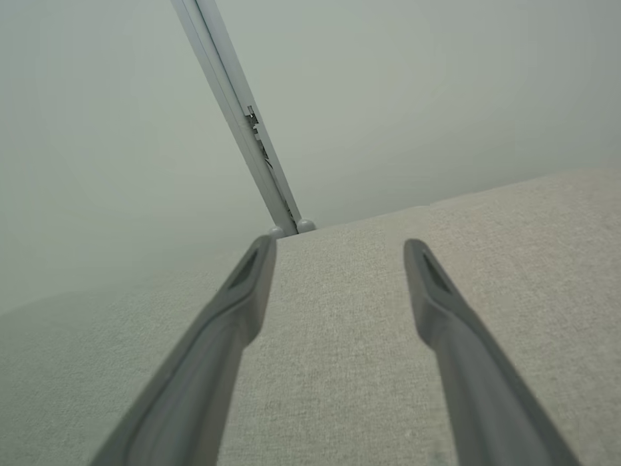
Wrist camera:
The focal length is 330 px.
Operator: What depth does the camera see point <317, 266> at? Report lengths in millimeters. Reply in plain English.
Robot: The distance between the lens and point <317, 266> is 344 millimetres.
Operator: What depth does the camera see point <54, 16> at? Report lengths in millimeters. Reply in plain English.
Robot: The distance between the lens and point <54, 16> is 575 millimetres.
Operator: What depth does the camera see point <381, 226> at? Report lengths in millimeters. Reply in plain English.
Robot: The distance between the lens and point <381, 226> is 386 millimetres.
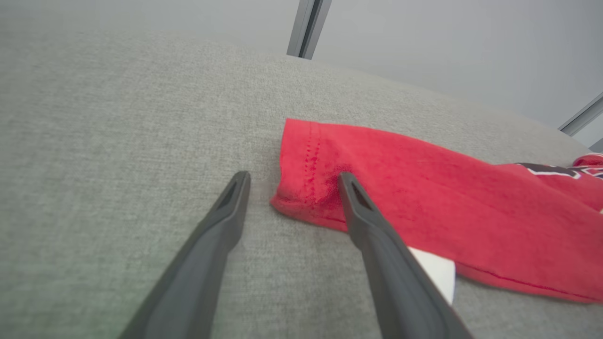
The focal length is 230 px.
Operator: What depth does the camera see point <334, 60> at? Report lengths in millimeters. Reply in plain English.
Robot: The distance between the lens and point <334, 60> is 567 millimetres.
Operator: What depth does the camera see point <245, 53> at? Report lengths in millimeters. Reply in plain English.
Robot: The distance between the lens and point <245, 53> is 225 millimetres.
Operator: What depth does the camera see point <178, 90> at? Report lengths in millimeters. Reply in plain English.
Robot: The distance between the lens and point <178, 90> is 149 millimetres.
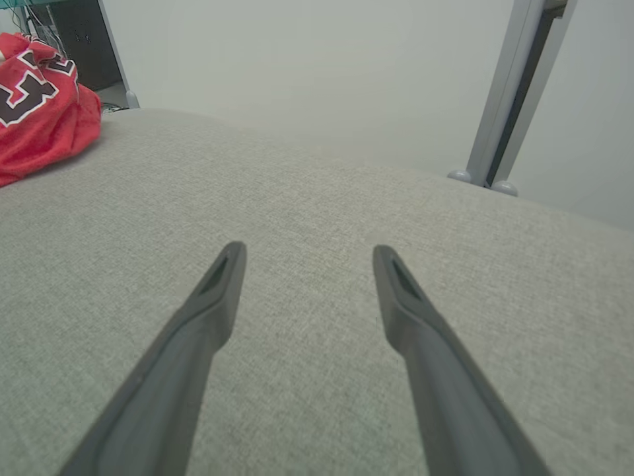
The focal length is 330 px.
Operator: What depth does the camera see point <458, 358> at? Report lengths in millimeters. Reply in plain English.
Robot: The distance between the lens and point <458, 358> is 68 millimetres.
Operator: What depth does the camera see point <555, 166> at? Report lengths in millimeters. Reply in plain English.
Robot: The distance between the lens and point <555, 166> is 464 millimetres.
Operator: What depth does the camera see point <133, 223> at? Report lengths in millimeters. Reply in plain English.
Robot: The distance between the lens and point <133, 223> is 218 millimetres.
